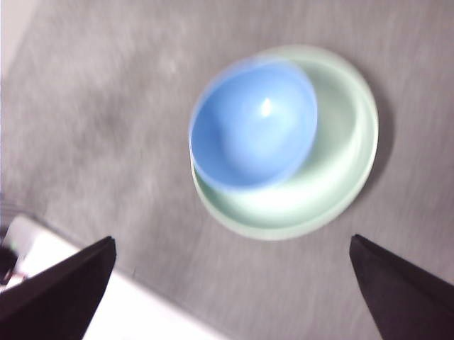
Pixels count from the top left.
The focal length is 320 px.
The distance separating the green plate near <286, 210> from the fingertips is 211 millimeters.
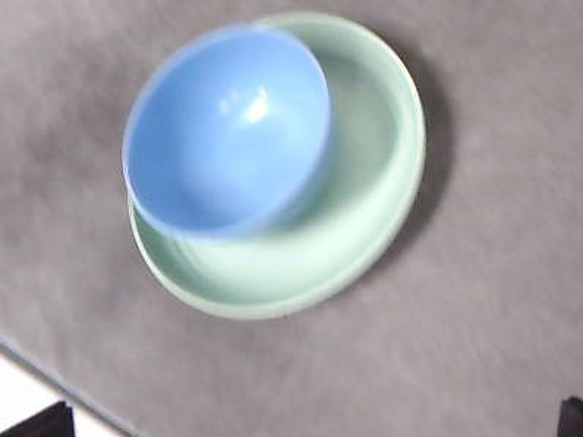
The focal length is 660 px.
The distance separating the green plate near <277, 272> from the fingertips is 281 millimeters.
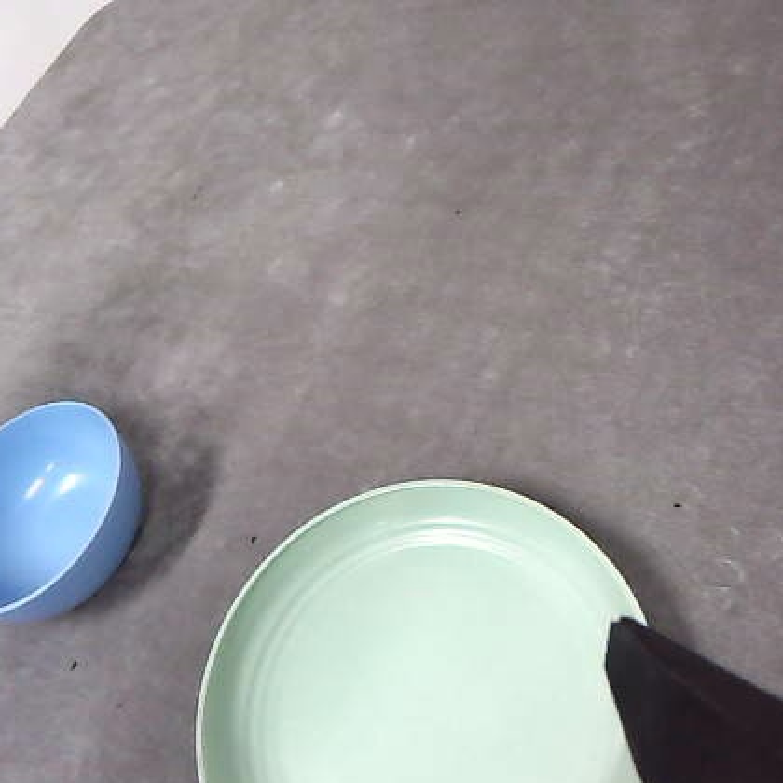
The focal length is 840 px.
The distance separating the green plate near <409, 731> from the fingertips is 261 millimeters.
